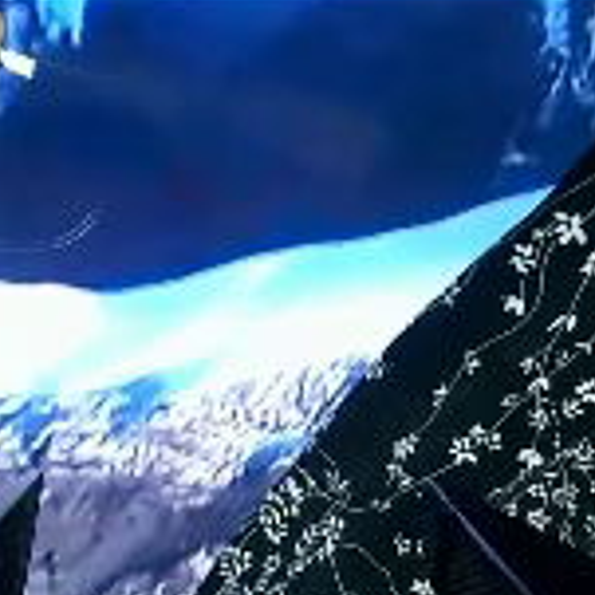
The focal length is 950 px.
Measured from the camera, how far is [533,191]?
0.265 m

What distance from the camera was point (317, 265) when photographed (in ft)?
0.831

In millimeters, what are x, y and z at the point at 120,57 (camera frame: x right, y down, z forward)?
(-40, -55, 215)

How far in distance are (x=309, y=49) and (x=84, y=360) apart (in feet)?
0.315

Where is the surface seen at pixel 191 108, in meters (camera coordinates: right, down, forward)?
(-0.025, -0.045, 0.225)

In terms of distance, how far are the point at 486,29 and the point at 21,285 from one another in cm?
13.1

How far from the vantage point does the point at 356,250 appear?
0.255 m

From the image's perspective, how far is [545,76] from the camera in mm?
251

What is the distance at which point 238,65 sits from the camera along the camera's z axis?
8.84 inches

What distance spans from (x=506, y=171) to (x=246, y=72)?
78mm

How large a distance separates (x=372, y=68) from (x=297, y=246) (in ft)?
0.157

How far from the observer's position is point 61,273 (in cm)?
23.2

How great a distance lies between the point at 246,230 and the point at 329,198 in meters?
0.023

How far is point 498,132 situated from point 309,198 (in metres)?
0.053

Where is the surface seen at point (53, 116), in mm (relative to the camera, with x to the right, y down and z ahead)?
(-56, -42, 215)

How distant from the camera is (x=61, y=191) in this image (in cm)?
22.3

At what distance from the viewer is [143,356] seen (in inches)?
9.78

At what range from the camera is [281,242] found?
0.811ft
